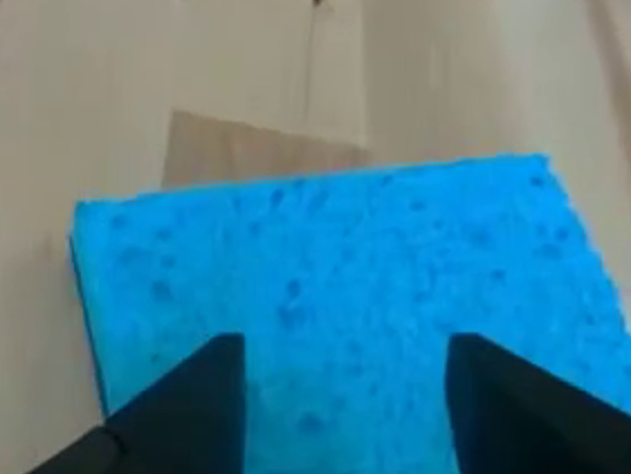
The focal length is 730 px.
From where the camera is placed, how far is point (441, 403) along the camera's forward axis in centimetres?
12.3

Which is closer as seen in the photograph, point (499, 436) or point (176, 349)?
point (499, 436)

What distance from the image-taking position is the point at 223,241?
125 mm

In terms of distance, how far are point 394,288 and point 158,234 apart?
42 mm

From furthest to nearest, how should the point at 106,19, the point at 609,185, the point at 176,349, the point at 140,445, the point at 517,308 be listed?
the point at 609,185, the point at 106,19, the point at 517,308, the point at 176,349, the point at 140,445

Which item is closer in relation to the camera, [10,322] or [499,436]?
[499,436]

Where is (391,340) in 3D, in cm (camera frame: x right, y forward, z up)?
(1.3, 12.5, -1.8)

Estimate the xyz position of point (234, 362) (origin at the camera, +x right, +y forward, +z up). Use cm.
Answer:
(-1.1, 9.5, -1.6)

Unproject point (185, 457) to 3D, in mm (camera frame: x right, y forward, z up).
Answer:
(-12, 68, -21)

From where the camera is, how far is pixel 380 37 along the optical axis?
0.633 ft

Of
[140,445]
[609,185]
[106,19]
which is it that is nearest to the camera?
[140,445]

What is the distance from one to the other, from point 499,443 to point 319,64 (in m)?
0.117

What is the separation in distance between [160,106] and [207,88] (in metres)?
0.013

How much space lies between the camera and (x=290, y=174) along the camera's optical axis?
15.9 cm

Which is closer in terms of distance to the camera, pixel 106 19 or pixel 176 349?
pixel 176 349

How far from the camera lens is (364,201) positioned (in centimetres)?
13.7

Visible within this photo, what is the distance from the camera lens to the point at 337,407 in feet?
0.384

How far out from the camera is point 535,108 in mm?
198

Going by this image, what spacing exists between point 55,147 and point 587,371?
110 mm

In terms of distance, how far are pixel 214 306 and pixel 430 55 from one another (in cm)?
10.8

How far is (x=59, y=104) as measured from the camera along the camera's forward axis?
149mm

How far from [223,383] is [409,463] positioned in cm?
4.4

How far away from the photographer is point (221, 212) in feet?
0.418
